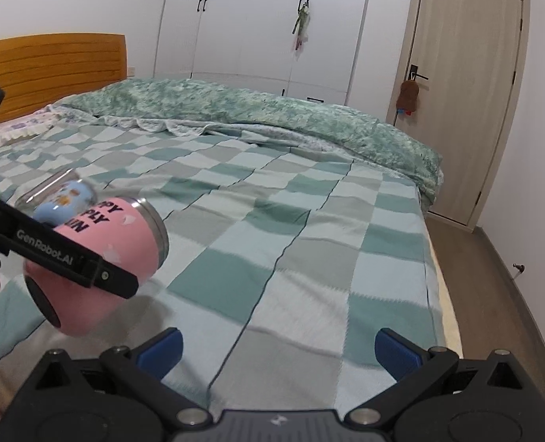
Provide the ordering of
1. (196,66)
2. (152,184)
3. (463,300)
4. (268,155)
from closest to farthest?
(152,184) < (268,155) < (463,300) < (196,66)

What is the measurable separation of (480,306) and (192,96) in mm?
1653

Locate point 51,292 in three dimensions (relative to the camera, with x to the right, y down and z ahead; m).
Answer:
(-0.134, 0.037, 0.136)

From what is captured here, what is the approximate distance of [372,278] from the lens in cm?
34.1

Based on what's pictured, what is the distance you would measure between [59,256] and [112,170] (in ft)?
1.817

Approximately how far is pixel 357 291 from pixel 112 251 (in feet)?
0.835

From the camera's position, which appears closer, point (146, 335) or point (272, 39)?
point (146, 335)

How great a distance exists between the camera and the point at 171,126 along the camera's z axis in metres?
0.975

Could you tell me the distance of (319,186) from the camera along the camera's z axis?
0.625m

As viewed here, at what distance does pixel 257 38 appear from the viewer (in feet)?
6.214

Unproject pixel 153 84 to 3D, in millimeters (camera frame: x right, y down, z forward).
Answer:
(-568, -680, 1237)

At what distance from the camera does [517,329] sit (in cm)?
97.9

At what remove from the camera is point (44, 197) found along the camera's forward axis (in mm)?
367

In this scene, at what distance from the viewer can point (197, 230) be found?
415 millimetres

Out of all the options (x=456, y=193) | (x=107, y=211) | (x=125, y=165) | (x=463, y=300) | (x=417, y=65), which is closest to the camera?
(x=107, y=211)

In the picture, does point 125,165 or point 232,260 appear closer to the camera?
point 232,260

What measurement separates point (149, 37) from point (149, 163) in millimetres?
2163

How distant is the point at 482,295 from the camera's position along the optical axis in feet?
4.009

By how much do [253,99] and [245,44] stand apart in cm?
129.6

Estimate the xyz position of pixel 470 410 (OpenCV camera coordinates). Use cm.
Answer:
(4.5, 4.0, 4.4)

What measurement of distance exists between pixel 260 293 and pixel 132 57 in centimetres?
248.2

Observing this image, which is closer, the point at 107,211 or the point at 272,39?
the point at 107,211

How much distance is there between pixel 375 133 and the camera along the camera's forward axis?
3.042ft
